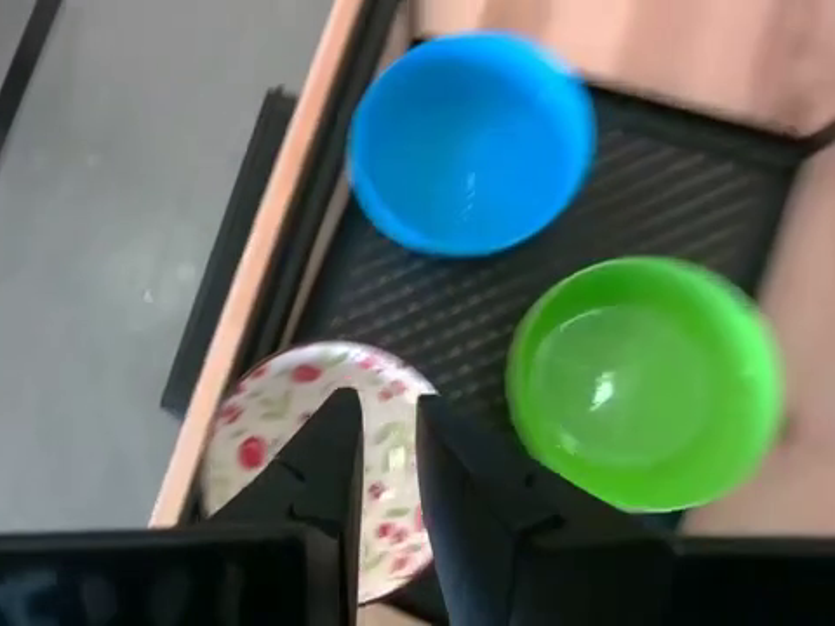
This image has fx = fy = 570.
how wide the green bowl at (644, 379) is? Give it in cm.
Something like 12.2cm.
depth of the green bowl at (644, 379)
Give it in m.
Maybe 0.300m.
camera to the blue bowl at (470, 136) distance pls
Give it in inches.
Close to 13.1in.
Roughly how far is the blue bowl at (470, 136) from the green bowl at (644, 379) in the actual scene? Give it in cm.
I'd say 16.8cm.
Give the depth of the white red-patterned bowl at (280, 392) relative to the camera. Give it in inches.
Somewhere near 11.4in.
